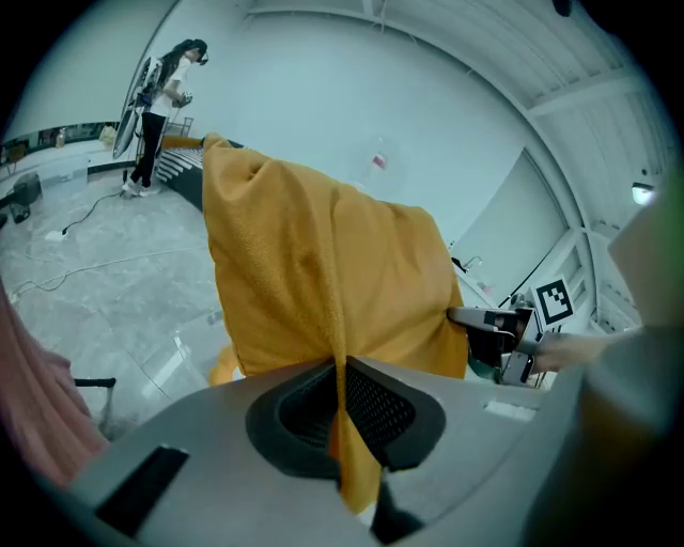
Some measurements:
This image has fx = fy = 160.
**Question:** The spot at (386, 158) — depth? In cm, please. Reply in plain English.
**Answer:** Looking through the camera, the spot at (386, 158) is about 122.9 centimetres away.

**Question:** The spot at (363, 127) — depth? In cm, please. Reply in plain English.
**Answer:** Looking through the camera, the spot at (363, 127) is about 126.2 centimetres away.

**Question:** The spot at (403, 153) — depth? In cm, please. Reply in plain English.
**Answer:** Looking through the camera, the spot at (403, 153) is about 131.0 centimetres away.

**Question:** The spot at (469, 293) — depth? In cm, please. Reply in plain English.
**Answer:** Looking through the camera, the spot at (469, 293) is about 132.8 centimetres away.

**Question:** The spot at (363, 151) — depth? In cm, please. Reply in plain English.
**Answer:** Looking through the camera, the spot at (363, 151) is about 132.2 centimetres away.

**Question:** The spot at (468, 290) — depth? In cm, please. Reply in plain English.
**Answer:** Looking through the camera, the spot at (468, 290) is about 131.5 centimetres away.

